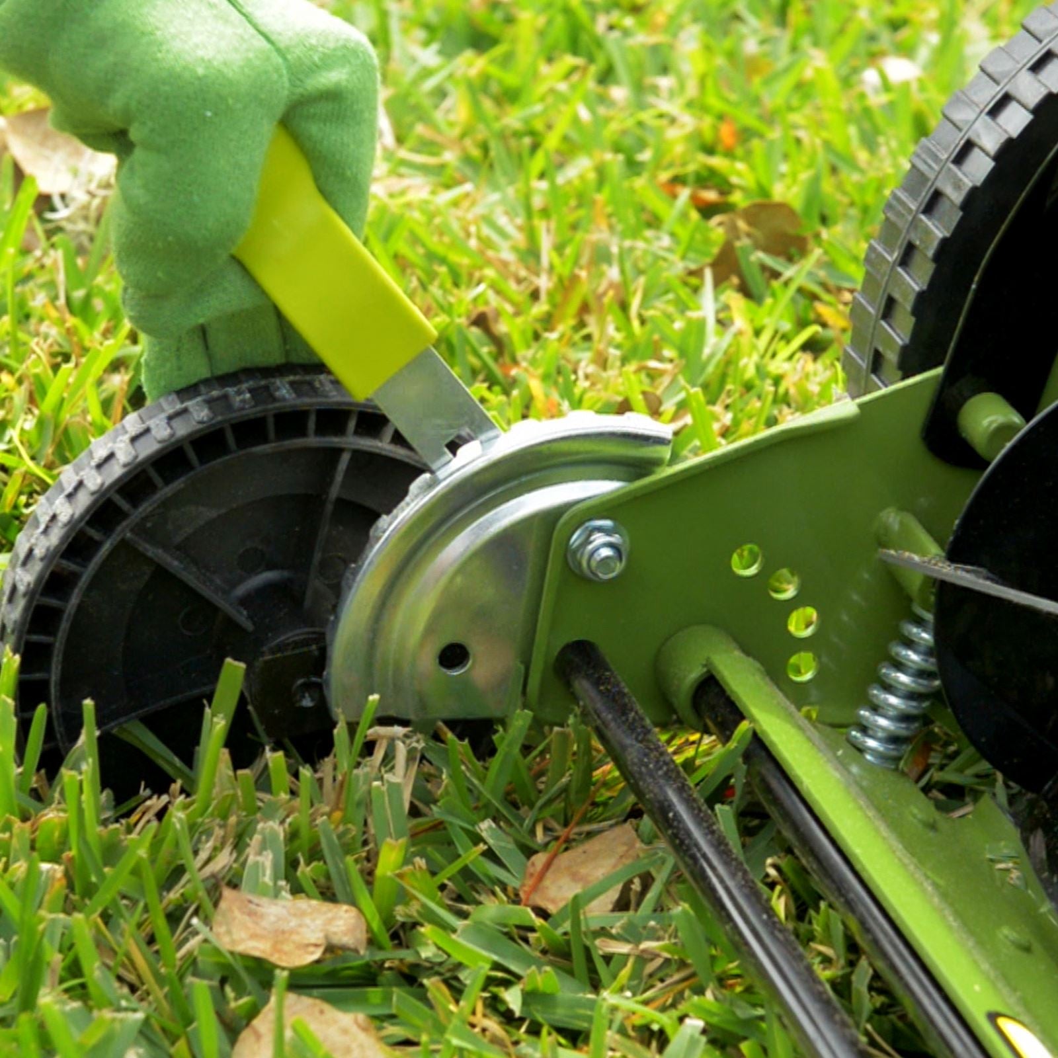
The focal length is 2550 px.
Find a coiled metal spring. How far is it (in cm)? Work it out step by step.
Location: (899, 695)
Opposite edges: (874, 763), (929, 613)
Size in the image = √((929 − 874)² + (763 − 613)²) = 160 px
Real size ≈ 5.5 cm
Distance from the camera = focal length × real size / size in the image = 2550 × 5.5 / 160 = 87.7 cm
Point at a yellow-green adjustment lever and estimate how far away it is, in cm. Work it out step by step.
Location: (352, 308)
Opposite edges: (264, 172), (451, 457)
Size in the image = √((451 − 264)² + (457 − 172)²) = 341 px
Real size ≈ 11.0 cm
Distance from the camera = focal length × real size / size in the image = 2550 × 11.0 / 341 = 82.3 cm
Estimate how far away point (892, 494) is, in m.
0.87
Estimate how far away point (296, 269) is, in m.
0.81
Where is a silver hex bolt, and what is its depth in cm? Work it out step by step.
Location: (598, 550)
Opposite edges: (580, 576), (617, 524)
Size in the image = √((617 − 580)² + (576 − 524)²) = 64 px
Real size ≈ 2.1 cm
Distance from the camera = focal length × real size / size in the image = 2550 × 2.1 / 64 = 83.7 cm
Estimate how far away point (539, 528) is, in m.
0.84
